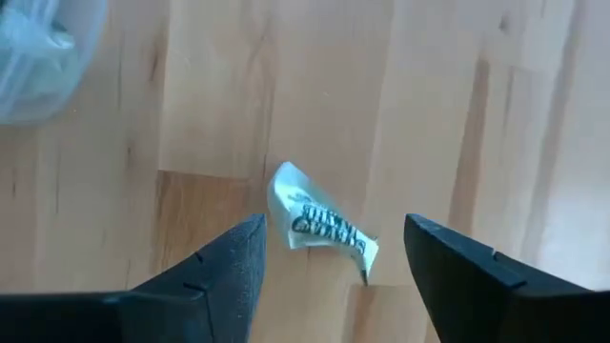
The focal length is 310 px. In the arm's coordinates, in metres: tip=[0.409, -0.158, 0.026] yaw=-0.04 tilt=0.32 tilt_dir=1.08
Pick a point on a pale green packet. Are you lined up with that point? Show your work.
Pale green packet: pixel (312, 224)
Where the gripper would land: (327, 214)
Offset right in the picture ≈ -0.007 m
Offset up in the picture ≈ -0.003 m
Picture right, in the arm's axes = (cos(yaw), sin(yaw)) = (cos(-0.04), sin(-0.04)) = (0.999, -0.040)
Picture up, in the arm's axes = (-sin(yaw), cos(yaw)) = (0.040, 0.999)
Move = offset right * picture right + offset up * picture up = -0.007 * (0.999, -0.040) + (-0.003) * (0.040, 0.999) = (-0.007, -0.003) m
New position = tip + move = (0.409, -0.158) + (-0.007, -0.003) = (0.402, -0.161) m
Length of the move = sqrt((-0.007)^2 + (-0.003)^2) = 0.008 m
Lined up (within 0.02 m)? 0.008 < 0.02, so yes
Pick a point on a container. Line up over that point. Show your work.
Container: pixel (79, 14)
Where the gripper would land: (327, 214)
Offset right in the picture ≈ -0.094 m
Offset up in the picture ≈ 0.077 m
Picture right, in the arm's axes = (cos(yaw), sin(yaw)) = (cos(-0.04), sin(-0.04)) = (0.999, -0.040)
Picture up, in the arm's axes = (-sin(yaw), cos(yaw)) = (0.040, 0.999)
Move = offset right * picture right + offset up * picture up = -0.094 * (0.999, -0.040) + 0.077 * (0.040, 0.999) = (-0.091, 0.081) m
New position = tip + move = (0.409, -0.158) + (-0.091, 0.081) = (0.318, -0.077) m
Length of the move = sqrt((-0.091)^2 + 0.081^2) = 0.122 m
Already lined up (within 0.02 m)? 0.122 >= 0.02, so no
